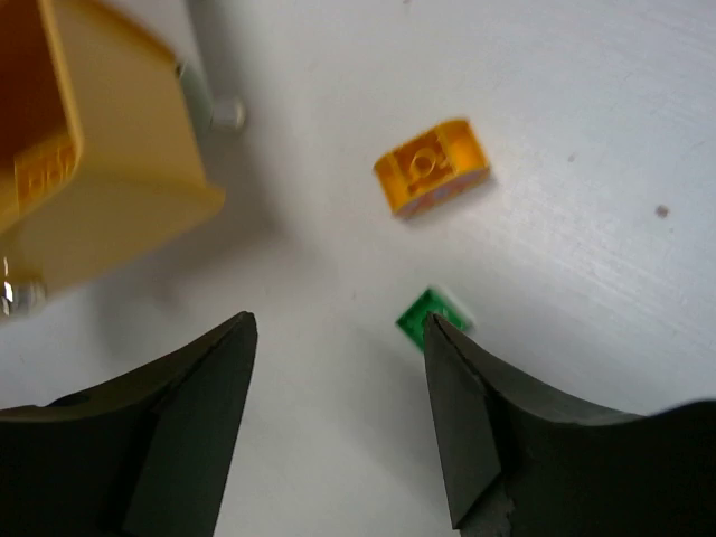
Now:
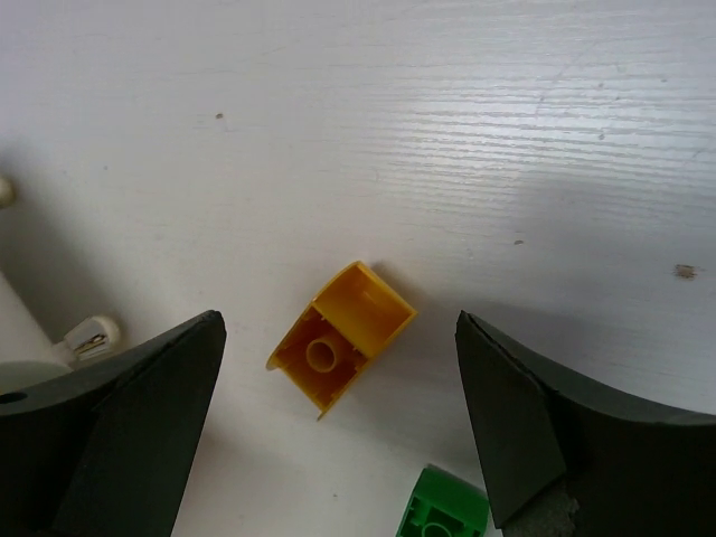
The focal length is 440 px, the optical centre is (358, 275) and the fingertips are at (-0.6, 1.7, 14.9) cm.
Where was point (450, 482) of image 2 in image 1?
[447, 305]
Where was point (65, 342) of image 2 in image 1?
[211, 108]
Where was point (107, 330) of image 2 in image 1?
[238, 117]
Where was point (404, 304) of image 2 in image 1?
[484, 160]
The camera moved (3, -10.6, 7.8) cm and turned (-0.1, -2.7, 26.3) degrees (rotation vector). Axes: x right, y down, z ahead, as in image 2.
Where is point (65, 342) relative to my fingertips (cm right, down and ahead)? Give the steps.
Match in image 1: (211, 108)
Lens distortion: small
Without the rotation = (211, 108) rotated by (0.1, 2.7, -26.3) degrees = (175, 187)
Shift in y = 187 - 342 = -155 px
Pixels from centre = 187 - 275 = -88 px
Depth = (focal length * move down - pixels from centre * move ahead) / shift = (440 * (-10.6) - (-88) * 7.8) / (-155) = (-4664 - (-686.4)) / (-155) = -3977.6 / (-155) = 25.7 cm
Right of the camera ≈ -17.4 cm
Down from the camera ≈ 4.0 cm
Offset = (right, down, depth) - fingertips = (-17.4, 4.0, 25.7) - (-0.6, 1.7, 14.9) = (-16.8, 2.3, 10.8) cm
If I closed now, would that point be between the fingertips? no
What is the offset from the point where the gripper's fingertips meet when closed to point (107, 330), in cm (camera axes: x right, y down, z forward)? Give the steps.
Match in image 1: (238, 117)
Lens distortion: small
Without the rotation = (238, 117) rotated by (0.1, 2.7, -26.3) degrees = (203, 182)
Shift in y = 182 - 330 = -148 px
Pixels from centre = 182 - 275 = -93 px
Depth = (focal length * move down - pixels from centre * move ahead) / shift = (440 * (-10.6) - (-93) * 7.8) / (-148) = (-4664 - (-725.4)) / (-148) = -3938.6 / (-148) = 26.6 cm
Right of the camera = (x - centre x) * depth / focal length = (107 - 358) * 26.6 / 440 = -15.2 cm
Down from the camera = (y - centre y) * depth / focal length = (330 - 275) * 26.6 / 440 = 3.3 cm
Offset = (right, down, depth) - fingertips = (-15.2, 3.3, 26.6) - (-0.6, 1.7, 14.9) = (-14.6, 1.6, 11.7) cm
If I closed now, would that point be between the fingertips? no
